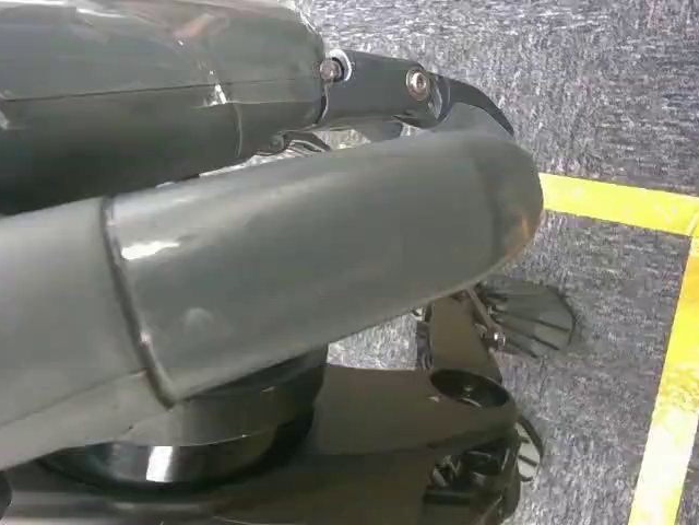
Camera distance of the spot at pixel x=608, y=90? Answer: 53.6 centimetres
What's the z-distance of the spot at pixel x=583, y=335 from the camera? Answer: 57.1 centimetres
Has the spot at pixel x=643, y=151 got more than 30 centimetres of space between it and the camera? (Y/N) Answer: Y
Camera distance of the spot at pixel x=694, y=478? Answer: 50.7 centimetres
